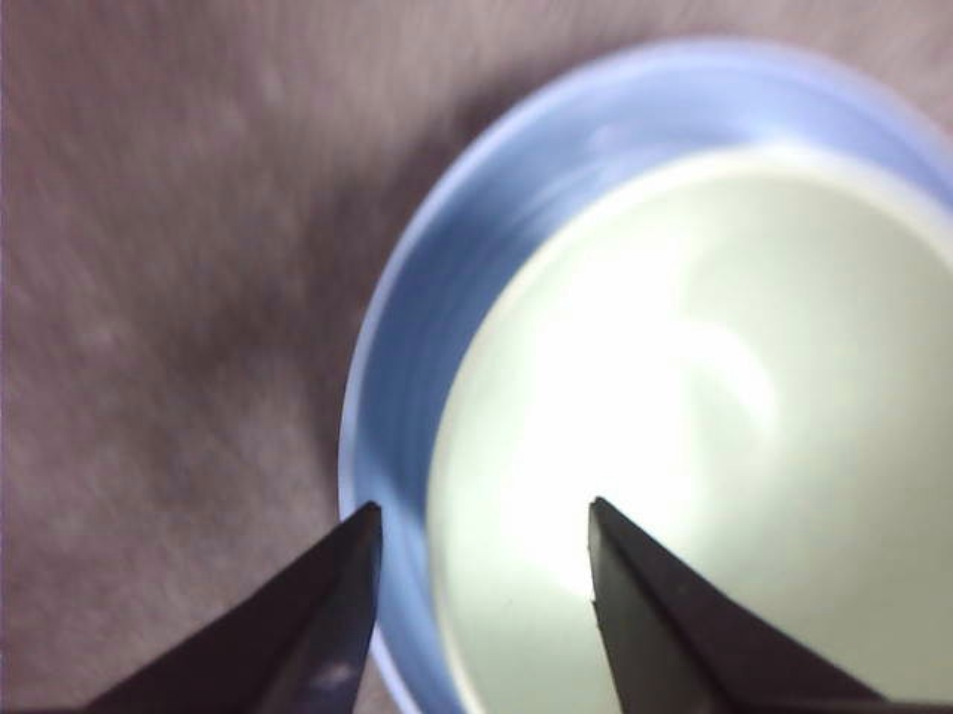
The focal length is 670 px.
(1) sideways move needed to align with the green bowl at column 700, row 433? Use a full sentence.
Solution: Compared with the fingertips, the green bowl at column 700, row 433 sits off to the side by 0.059 meters right.
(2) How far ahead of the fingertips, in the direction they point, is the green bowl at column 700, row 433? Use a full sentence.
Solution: The forward offset of the green bowl at column 700, row 433 from the gripper's fingertips along the approach axis is 0.067 meters.
